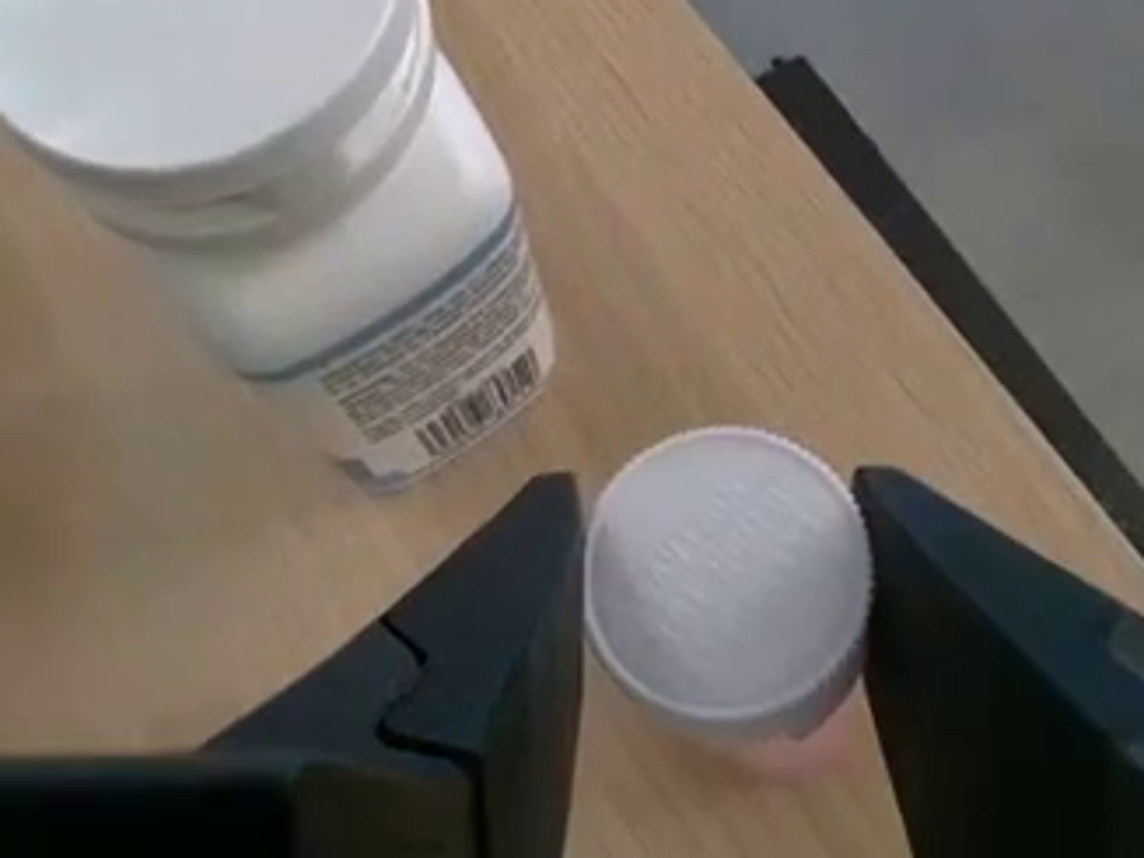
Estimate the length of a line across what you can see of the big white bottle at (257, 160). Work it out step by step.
Physical span ≈ 3.6 cm
Edges: (148, 262), (428, 2)
Span in the image = sqrt((428 - 148)^2 + (262 - 2)^2) = 382 px
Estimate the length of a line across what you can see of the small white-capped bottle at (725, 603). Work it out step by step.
Physical span ≈ 2.7 cm
Edges: (712, 746), (742, 428)
Span in the image = sqrt((742 - 712)^2 + (746 - 428)^2) = 319 px
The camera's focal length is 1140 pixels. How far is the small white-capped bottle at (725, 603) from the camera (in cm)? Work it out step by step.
Distance = focal length * physical span / span in the image = 1140 * 2.7 / 319 = 9.6 cm
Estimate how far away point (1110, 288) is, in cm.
120.7
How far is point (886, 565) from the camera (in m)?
0.092
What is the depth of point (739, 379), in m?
0.172
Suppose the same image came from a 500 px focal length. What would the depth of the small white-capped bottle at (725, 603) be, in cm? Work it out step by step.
Distance = focal length * physical span / span in the image = 500 * 2.7 / 319 = 4.2 cm
